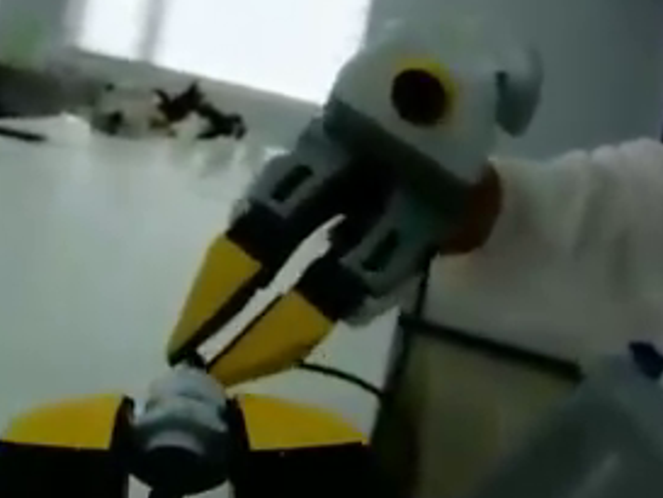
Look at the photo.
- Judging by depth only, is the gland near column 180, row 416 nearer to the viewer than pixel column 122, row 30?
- yes
